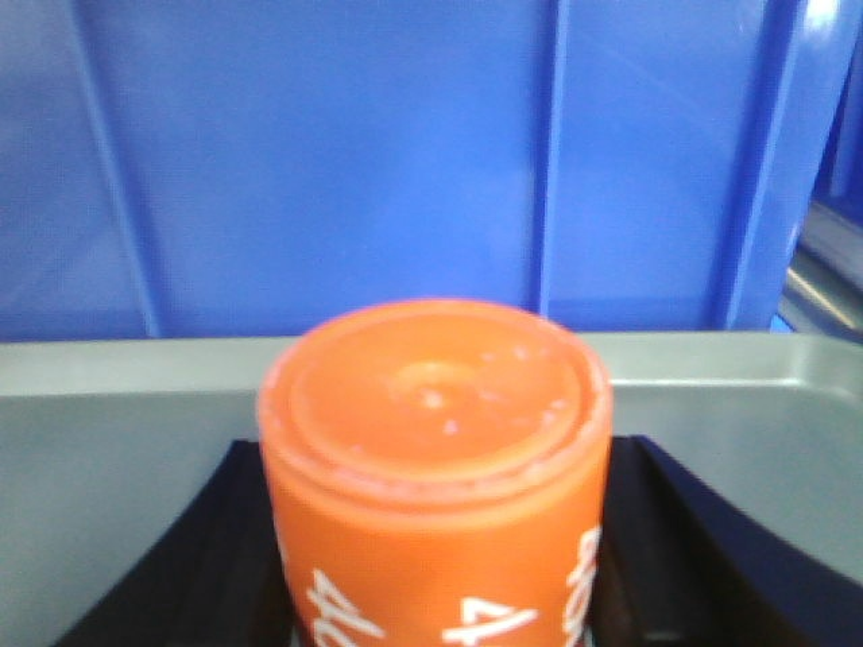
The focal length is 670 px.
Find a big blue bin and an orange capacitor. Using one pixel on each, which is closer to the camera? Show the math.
Big blue bin: at (339, 162), depth ≈ 21.1 cm
Orange capacitor: at (432, 406), depth ≈ 7.9 cm
Depths: 7.9 < 21.1
Closer to the camera: orange capacitor
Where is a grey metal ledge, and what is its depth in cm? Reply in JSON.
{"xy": [109, 391], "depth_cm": 23.0}
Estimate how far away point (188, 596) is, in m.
0.070
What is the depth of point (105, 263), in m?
0.223
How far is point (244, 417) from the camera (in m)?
0.219
